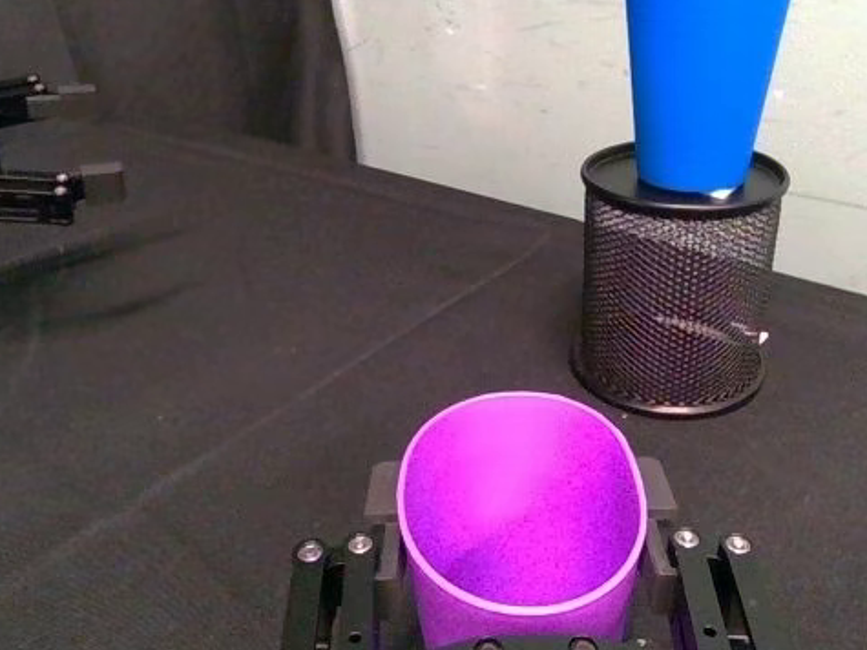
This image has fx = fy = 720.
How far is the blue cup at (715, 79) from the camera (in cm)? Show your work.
Actual size ≈ 5.0 cm
Edges: (632, 79), (769, 79)
Size in pixels = 769 - 632 = 137 px
Distance = focal length * actual size / size in pixels = 720 * 5.0 / 137 = 26.3 cm
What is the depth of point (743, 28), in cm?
25.0
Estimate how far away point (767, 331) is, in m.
0.367
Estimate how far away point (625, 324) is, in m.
0.302
